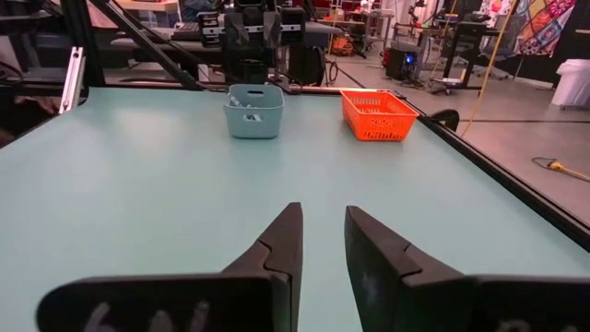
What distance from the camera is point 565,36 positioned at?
3398 millimetres

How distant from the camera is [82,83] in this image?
25.69 inches

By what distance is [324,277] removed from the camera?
26.5 centimetres

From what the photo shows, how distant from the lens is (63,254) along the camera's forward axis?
26.9 centimetres

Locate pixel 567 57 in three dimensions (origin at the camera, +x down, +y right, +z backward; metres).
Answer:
(-1.275, 3.179, -3.435)

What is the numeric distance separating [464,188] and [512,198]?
0.06 m

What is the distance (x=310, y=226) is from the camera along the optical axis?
1.067ft

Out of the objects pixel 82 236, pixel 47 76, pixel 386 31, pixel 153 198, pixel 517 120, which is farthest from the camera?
pixel 386 31

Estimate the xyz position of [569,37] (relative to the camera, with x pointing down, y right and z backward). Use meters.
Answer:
(-1.485, 3.144, -3.379)

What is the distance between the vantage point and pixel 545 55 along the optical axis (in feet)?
11.84

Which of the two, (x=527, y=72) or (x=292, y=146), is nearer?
(x=292, y=146)

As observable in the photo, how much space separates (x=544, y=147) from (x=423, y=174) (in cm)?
292.2

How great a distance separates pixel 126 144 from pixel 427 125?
57.9 cm

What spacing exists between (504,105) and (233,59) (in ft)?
12.64

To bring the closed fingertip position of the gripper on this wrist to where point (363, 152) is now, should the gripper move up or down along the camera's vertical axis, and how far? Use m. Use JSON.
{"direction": "up", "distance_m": 0.043}

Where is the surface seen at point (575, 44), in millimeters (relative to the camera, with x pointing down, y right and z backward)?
(-1389, 3192, -3353)

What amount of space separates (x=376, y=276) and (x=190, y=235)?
260 millimetres

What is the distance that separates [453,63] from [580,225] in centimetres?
413.0

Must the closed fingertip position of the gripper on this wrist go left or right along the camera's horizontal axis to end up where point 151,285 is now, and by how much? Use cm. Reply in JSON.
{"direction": "left", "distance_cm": 2.7}

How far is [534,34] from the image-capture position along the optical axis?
138.57 inches

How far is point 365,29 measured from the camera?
398.4 cm

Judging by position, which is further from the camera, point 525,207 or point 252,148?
point 252,148

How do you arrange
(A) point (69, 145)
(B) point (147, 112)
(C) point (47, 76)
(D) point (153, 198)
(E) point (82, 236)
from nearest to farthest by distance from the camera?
(E) point (82, 236) < (D) point (153, 198) < (A) point (69, 145) < (B) point (147, 112) < (C) point (47, 76)

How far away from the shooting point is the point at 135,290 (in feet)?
0.11

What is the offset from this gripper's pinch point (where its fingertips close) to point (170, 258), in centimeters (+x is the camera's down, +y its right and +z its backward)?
(6.5, -12.4, -16.3)

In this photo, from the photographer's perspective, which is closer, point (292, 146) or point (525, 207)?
point (525, 207)

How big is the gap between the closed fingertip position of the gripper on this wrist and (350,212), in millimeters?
13
